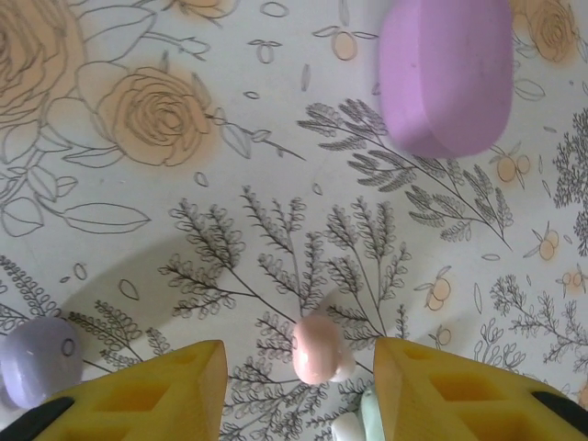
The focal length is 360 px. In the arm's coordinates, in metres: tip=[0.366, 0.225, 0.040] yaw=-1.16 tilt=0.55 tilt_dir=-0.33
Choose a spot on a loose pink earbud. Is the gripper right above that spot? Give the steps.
Loose pink earbud: at (315, 347)
Where the gripper would land: (270, 327)
Offset right in the picture ≈ 0.011 m
Offset up in the picture ≈ -0.005 m
Picture right, in the arm's axes = (cos(yaw), sin(yaw)) = (cos(-1.16), sin(-1.16)) = (0.399, -0.917)
Picture up, in the arm's axes = (-sin(yaw), cos(yaw)) = (0.917, 0.399)
Move = offset right × picture right + offset up × picture up = 0.011 × (0.399, -0.917) + (-0.005) × (0.917, 0.399) = (0.000, -0.012) m
Goal = tip + move = (0.366, 0.225) + (0.000, -0.012) = (0.366, 0.213) m
Length of the move = √(0.000² + (-0.012)²) = 0.012 m
Lined up (within 0.02 m)? 0.012 < 0.02, so yes
